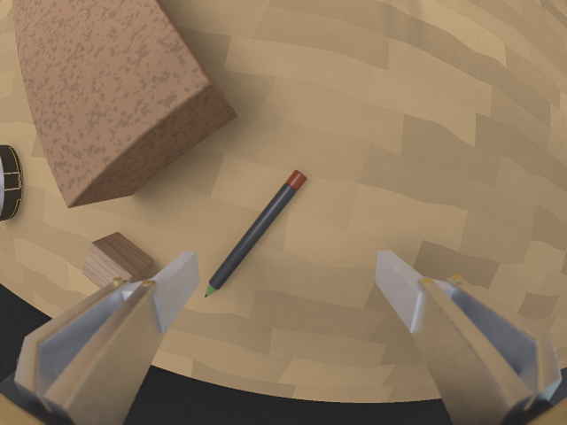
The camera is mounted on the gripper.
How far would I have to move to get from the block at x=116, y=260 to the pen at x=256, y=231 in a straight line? roughly 10.4 cm
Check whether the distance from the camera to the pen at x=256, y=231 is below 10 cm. no
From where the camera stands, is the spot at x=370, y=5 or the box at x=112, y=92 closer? the box at x=112, y=92
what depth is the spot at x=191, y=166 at roughly 18.6 cm
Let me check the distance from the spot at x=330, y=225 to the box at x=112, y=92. roughly 16.4 cm
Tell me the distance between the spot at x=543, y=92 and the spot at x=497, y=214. roughly 16.4 cm
